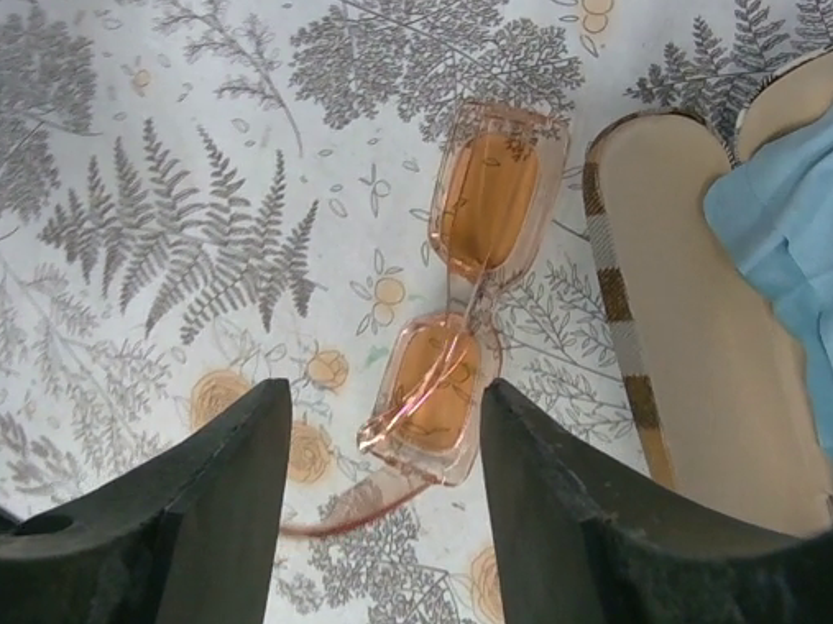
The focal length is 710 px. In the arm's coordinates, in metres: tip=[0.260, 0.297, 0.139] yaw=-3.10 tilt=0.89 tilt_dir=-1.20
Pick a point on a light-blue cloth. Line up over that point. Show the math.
Light-blue cloth: pixel (822, 212)
Where the gripper would land: (517, 338)
Gap right in the image ≈ 0.099 m
Gap up in the image ≈ 0.043 m
Image right, in the arm's axes = (cos(yaw), sin(yaw)) = (cos(-3.10), sin(-3.10)) = (-0.999, -0.042)
Image up, in the arm's axes = (-sin(yaw), cos(yaw)) = (0.042, -0.999)
Move = gap right × image right + gap up × image up = 0.099 × (-0.999, -0.042) + 0.043 × (0.042, -0.999) = (-0.097, -0.047) m
New position = tip + move = (0.260, 0.297) + (-0.097, -0.047) = (0.163, 0.250) m
Length of the move = √((-0.097)² + (-0.047)²) = 0.108 m
Already lined up (within 0.02 m)? 0.108 ≥ 0.02, so no
